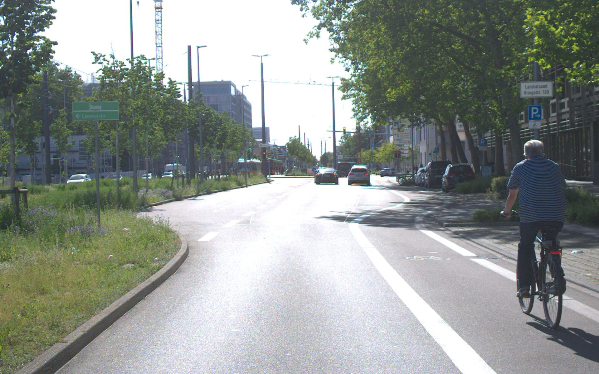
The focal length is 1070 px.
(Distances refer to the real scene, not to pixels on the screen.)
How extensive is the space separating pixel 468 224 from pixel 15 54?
12250 millimetres

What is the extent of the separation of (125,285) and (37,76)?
950 centimetres

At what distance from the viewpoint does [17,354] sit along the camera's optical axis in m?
8.39

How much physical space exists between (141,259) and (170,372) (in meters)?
9.04

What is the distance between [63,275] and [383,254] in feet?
26.5

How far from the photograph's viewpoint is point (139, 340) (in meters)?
9.66

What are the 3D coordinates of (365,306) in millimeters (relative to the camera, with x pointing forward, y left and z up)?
(12069, -771, -1380)

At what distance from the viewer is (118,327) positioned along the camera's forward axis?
10.3 meters

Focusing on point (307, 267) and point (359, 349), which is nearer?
point (359, 349)

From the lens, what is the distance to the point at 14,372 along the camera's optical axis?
758cm

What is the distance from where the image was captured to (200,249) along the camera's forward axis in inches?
810

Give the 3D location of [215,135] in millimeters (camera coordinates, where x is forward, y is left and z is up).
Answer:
(67988, 5206, 3034)

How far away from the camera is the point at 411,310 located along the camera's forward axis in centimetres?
1172

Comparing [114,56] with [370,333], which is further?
[114,56]

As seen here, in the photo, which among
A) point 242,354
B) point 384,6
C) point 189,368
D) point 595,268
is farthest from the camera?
point 384,6

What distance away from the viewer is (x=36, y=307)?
399 inches

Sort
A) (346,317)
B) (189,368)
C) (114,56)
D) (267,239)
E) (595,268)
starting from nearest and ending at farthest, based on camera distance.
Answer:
1. (189,368)
2. (346,317)
3. (595,268)
4. (267,239)
5. (114,56)

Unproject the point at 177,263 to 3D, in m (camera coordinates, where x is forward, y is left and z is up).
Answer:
(16.50, 1.86, -1.23)

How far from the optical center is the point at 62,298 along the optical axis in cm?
1159

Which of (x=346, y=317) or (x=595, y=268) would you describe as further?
(x=595, y=268)

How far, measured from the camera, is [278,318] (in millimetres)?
11089

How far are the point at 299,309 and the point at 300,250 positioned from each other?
882cm

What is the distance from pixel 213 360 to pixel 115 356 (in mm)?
861
